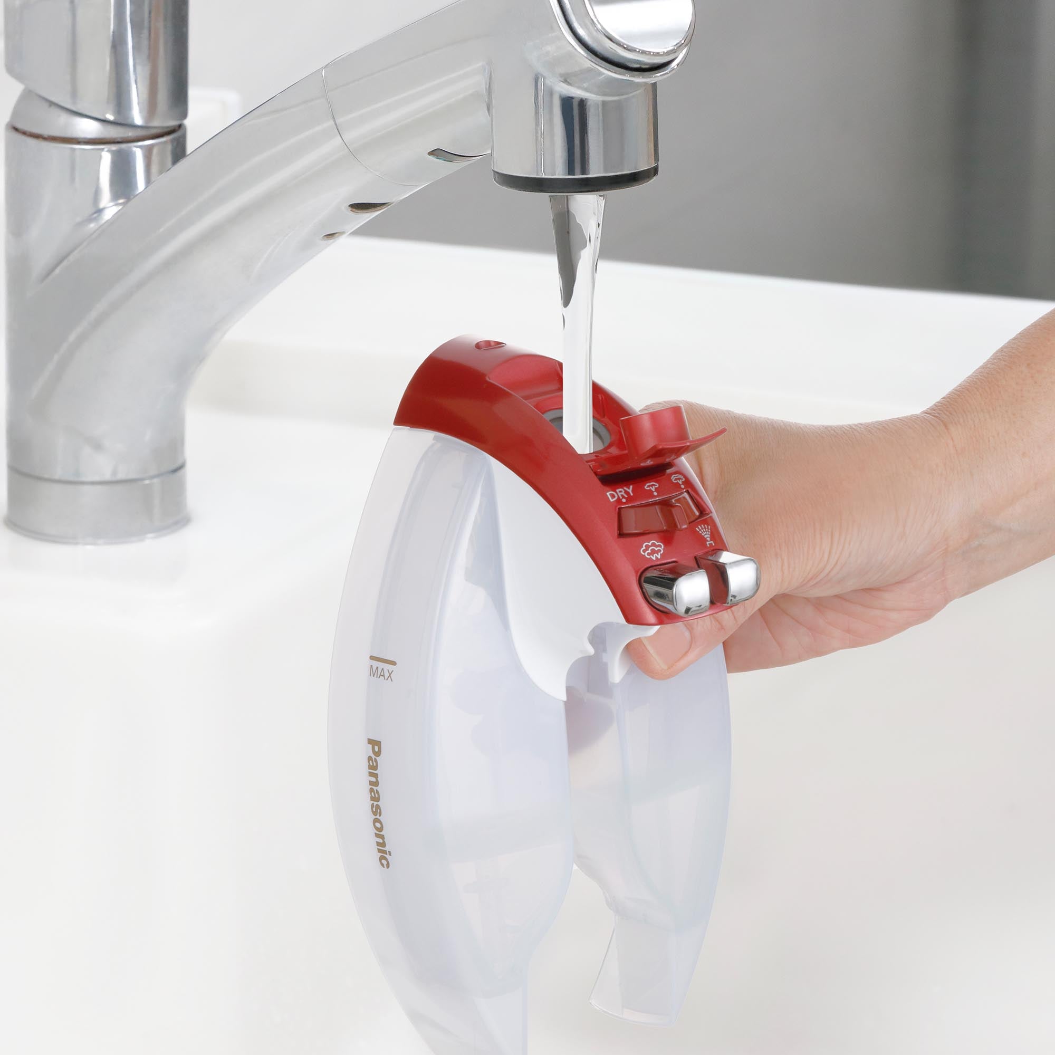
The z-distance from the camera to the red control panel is 60 centimetres.
